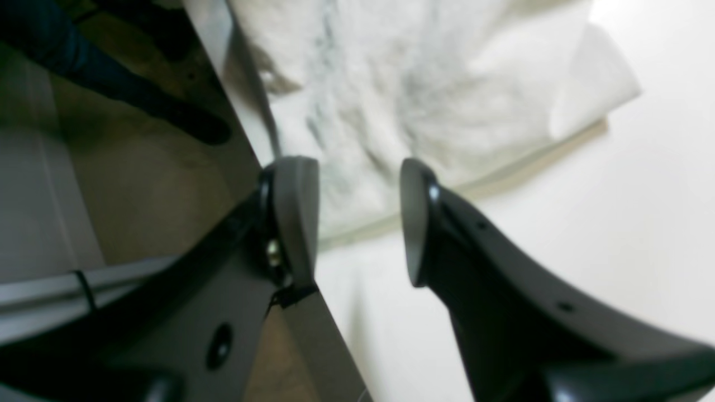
1. Depth of the point at (215, 33) from the viewer? Reply in plain English.
It's about 215 millimetres away.
2. How long would a straight line from the point at (171, 197) to the dark shoe seen at (190, 122) be? Reply in plain English.
Approximately 324 millimetres.
3. Need the closer of the point at (171, 197) and the dark shoe seen at (190, 122) to the camera. Reply in plain English.
Pretty sure it's the dark shoe seen at (190, 122).
